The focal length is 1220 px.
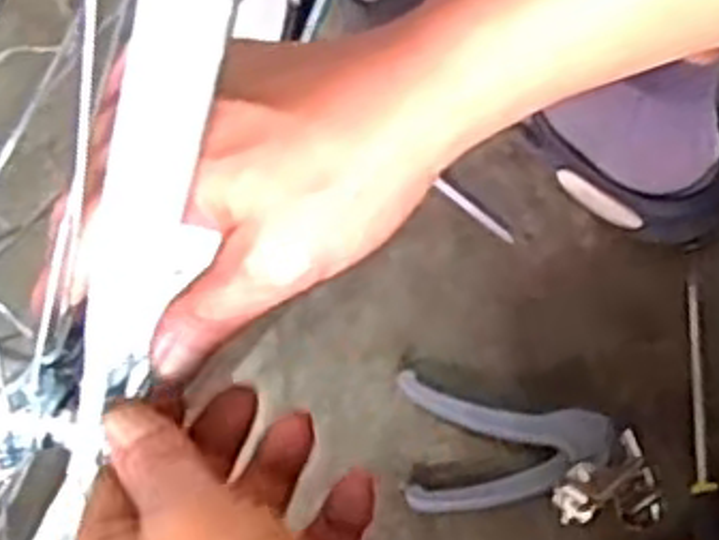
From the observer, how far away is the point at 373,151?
1.184 ft

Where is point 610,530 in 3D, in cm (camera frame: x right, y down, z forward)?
(13.8, 14.3, 65.5)

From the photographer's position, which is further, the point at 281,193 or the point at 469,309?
the point at 469,309

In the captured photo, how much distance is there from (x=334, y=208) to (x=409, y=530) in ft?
1.141

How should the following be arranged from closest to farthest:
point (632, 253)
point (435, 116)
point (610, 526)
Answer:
1. point (435, 116)
2. point (610, 526)
3. point (632, 253)

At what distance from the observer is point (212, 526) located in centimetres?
34.0

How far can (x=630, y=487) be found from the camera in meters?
0.653

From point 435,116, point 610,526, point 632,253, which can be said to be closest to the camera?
point 435,116

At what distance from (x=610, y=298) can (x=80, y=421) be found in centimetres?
39.6

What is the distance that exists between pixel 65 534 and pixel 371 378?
0.182m

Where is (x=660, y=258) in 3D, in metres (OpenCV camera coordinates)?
(0.180, -0.007, 0.719)

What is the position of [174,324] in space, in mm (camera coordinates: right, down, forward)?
(-59, 18, 398)

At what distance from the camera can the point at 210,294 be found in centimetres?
39.0

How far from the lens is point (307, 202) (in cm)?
36.4

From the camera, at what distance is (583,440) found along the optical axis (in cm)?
64.5

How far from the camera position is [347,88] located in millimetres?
363

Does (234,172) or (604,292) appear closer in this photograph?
(234,172)

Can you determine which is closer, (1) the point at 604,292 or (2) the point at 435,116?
(2) the point at 435,116

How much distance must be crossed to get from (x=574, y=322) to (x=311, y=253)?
36.5 cm

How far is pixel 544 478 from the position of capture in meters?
0.659

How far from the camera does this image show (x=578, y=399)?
2.262ft

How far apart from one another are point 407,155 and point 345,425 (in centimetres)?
34.8

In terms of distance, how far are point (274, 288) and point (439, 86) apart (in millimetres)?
80
